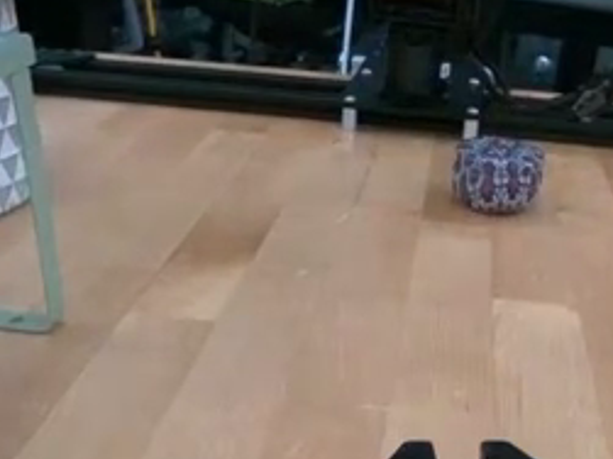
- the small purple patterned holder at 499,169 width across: 6.1 centimetres.
